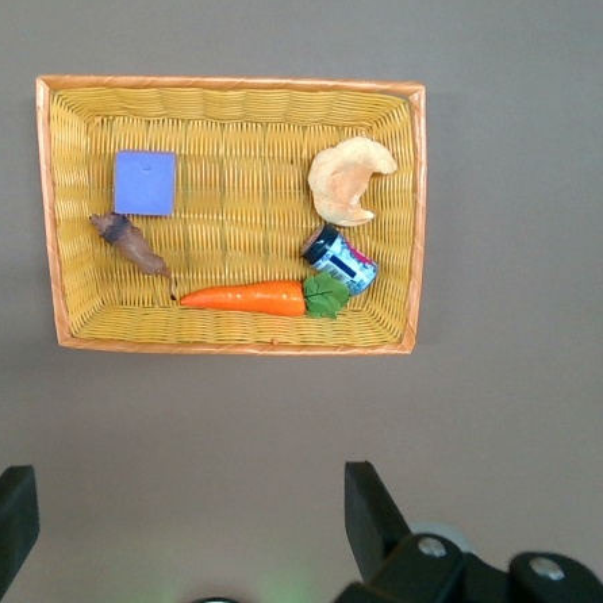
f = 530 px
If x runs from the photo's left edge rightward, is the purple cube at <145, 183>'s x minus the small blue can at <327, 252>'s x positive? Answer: no
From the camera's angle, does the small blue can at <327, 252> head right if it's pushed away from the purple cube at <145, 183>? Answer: yes
